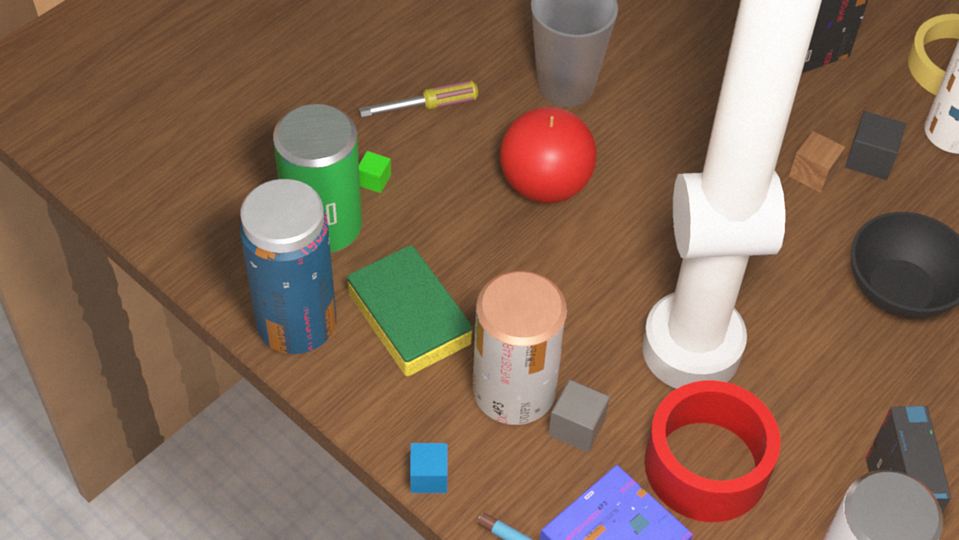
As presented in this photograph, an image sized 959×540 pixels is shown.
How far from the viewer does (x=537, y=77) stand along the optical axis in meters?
1.352

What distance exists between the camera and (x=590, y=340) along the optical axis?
120.4 cm

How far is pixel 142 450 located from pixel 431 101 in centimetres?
91.3

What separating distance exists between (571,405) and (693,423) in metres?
0.107

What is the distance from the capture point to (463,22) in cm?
141.3

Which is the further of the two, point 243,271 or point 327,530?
point 327,530

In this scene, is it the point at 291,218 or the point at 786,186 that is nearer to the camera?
the point at 291,218

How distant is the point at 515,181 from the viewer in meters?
1.250

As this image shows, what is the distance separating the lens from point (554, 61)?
130.2 centimetres

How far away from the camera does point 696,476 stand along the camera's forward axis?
1.080m

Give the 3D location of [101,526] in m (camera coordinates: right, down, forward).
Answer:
(-0.510, 0.345, 1.991)

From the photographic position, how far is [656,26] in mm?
1417

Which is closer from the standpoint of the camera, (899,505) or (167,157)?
(899,505)

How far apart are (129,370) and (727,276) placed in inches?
40.85

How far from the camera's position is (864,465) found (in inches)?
45.02

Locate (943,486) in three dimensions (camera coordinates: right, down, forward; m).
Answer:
(0.329, 0.153, 1.045)

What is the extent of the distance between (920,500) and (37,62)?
87.3 cm
